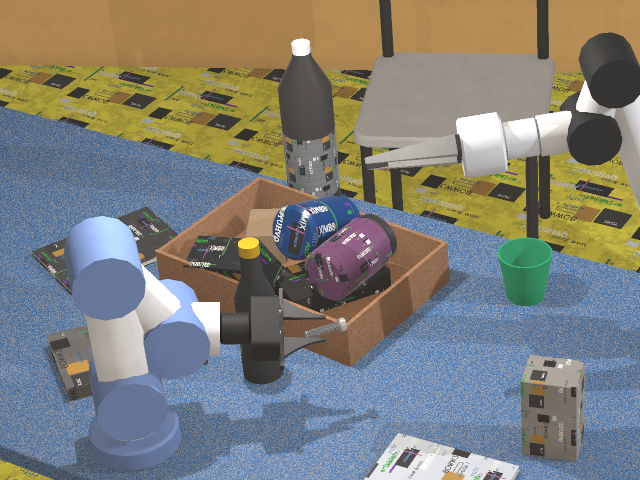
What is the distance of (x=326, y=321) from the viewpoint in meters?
2.699

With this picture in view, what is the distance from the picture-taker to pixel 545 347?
2.720m

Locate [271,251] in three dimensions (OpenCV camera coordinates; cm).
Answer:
(-7.8, 1.9, 294.3)

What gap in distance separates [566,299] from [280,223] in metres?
0.457

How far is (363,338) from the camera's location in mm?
2722

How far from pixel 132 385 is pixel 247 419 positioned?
21.9cm

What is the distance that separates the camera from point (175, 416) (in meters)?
2.595

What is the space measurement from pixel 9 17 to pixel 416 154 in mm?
3312

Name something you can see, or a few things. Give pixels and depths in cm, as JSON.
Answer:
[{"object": "bolt", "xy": [335, 325], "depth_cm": 256.7}, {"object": "bottle", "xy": [308, 125], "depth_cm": 295.8}]

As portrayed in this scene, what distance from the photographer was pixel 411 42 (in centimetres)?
533.6

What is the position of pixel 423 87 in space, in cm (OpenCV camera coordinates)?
(24.7, -36.3, 434.9)

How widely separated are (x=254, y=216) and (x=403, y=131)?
126.0cm

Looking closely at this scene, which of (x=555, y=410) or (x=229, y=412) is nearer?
(x=555, y=410)

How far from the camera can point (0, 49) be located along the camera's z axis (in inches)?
220.20

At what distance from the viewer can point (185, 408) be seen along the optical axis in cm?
266.4

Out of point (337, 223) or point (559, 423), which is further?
point (337, 223)

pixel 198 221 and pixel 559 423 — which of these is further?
pixel 198 221

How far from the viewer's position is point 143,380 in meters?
2.498
